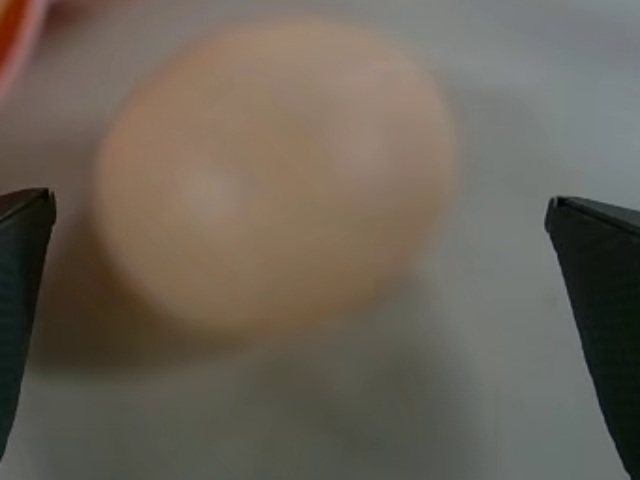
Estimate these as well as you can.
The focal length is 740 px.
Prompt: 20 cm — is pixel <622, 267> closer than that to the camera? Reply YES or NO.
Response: YES.

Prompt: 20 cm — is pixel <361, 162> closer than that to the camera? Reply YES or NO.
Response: YES.

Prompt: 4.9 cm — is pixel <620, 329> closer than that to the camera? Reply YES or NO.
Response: NO.

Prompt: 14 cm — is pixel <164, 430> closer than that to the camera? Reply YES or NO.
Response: YES.

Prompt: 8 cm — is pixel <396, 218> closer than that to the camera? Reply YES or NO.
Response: NO.

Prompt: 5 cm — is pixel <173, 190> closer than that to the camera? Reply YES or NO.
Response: NO.

